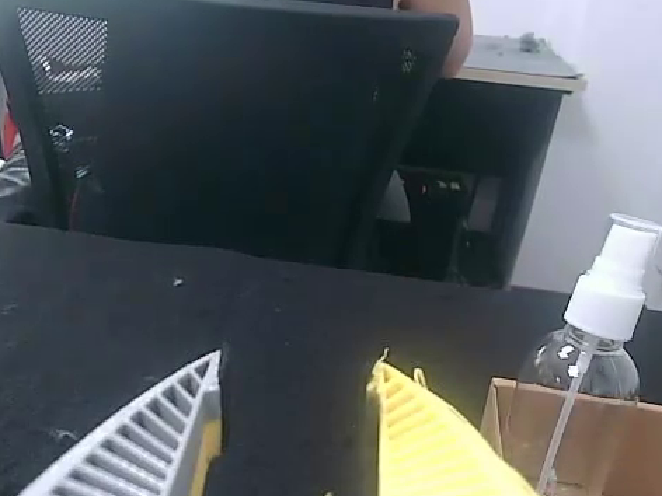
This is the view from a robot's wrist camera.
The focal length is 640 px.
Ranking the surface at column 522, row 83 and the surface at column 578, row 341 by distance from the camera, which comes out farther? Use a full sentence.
In terms of distance to the camera, between the surface at column 522, row 83 and the surface at column 578, row 341 the larger belongs to the surface at column 522, row 83.

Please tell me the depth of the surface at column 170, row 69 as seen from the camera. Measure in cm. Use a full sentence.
The depth of the surface at column 170, row 69 is 59.3 cm.

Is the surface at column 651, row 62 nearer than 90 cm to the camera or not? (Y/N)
N

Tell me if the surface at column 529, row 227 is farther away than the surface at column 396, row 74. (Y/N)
Y

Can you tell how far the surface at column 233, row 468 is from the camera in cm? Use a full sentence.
The distance between the lens and the surface at column 233, row 468 is 29.0 cm.

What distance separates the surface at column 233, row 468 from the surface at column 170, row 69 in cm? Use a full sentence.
From the surface at column 233, row 468 to the surface at column 170, row 69 it is 41.9 cm.

